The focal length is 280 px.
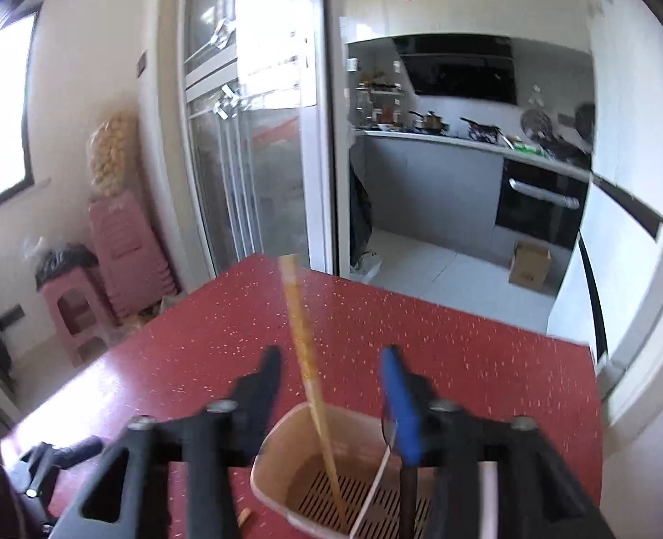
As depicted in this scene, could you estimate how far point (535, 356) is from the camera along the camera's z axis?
33.4cm

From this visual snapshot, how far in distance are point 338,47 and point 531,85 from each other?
195.7 cm

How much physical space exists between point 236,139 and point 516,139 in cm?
186.7

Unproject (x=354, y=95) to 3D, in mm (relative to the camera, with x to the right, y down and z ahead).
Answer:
(197, -1476, 2041)

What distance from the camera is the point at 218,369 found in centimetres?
35.5

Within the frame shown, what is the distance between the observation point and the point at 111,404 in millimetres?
275

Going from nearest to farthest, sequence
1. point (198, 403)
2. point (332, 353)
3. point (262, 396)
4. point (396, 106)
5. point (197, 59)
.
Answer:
point (262, 396) → point (198, 403) → point (332, 353) → point (197, 59) → point (396, 106)

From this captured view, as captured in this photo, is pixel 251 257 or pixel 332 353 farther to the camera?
pixel 251 257

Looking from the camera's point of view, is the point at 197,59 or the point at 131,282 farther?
the point at 131,282

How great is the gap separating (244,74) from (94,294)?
1.24 m

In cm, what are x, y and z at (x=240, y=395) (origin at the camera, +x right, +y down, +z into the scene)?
(-2.8, 3.9, 7.7)

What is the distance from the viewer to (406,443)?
66 millimetres

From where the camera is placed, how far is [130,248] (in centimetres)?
112.5

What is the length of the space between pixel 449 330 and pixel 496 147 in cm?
151.9

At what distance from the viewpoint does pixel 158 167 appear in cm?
94.2

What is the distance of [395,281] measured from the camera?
1561 mm

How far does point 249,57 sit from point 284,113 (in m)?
0.20

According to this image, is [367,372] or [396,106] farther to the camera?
[396,106]

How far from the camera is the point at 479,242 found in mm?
1697

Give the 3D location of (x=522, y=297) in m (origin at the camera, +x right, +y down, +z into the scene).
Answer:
(1.110, 0.151, 1.350)

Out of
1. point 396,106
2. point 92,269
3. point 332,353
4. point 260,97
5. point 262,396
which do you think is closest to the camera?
point 262,396

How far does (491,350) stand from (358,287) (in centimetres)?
27.0

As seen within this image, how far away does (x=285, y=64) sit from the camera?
0.45m
